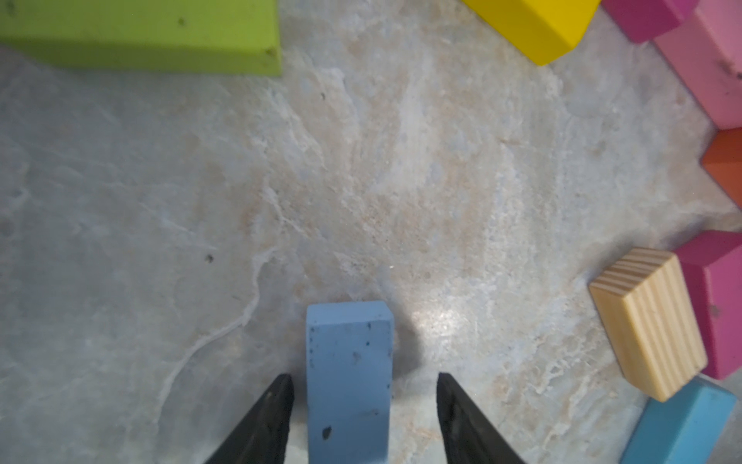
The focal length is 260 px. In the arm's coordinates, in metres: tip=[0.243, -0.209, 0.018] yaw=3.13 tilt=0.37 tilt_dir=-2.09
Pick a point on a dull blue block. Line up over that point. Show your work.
Dull blue block: at (348, 373)
Spot straight below the gripper: (366, 383)
Offset right in the picture ≈ -0.008 m
Offset up in the picture ≈ 0.010 m
Picture right, in the arm's axes = (cos(yaw), sin(yaw)) = (cos(3.13), sin(3.13)) = (-1.000, 0.012)
Picture up, in the arm's axes = (-sin(yaw), cos(yaw)) = (-0.012, -1.000)
Move = offset right × picture right + offset up × picture up = -0.008 × (-1.000, 0.012) + 0.010 × (-0.012, -1.000) = (0.008, -0.010) m
Target = tip + move = (0.243, -0.209) + (0.008, -0.010) = (0.251, -0.219) m
Distance to move = √(0.008² + (-0.010)²) = 0.013 m
Lined up already (within 0.02 m)? 0.013 < 0.02, so yes
